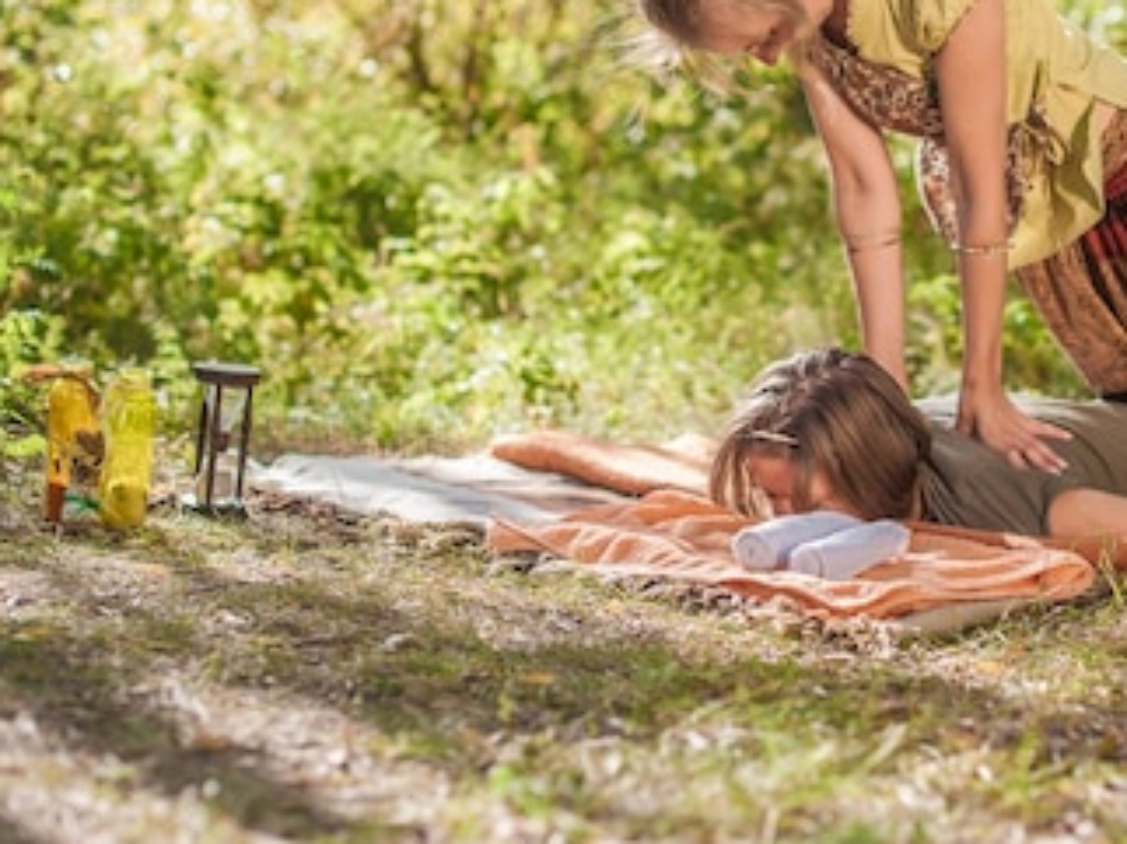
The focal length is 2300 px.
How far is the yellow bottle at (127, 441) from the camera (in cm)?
396.3
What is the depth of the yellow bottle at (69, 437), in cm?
396.5
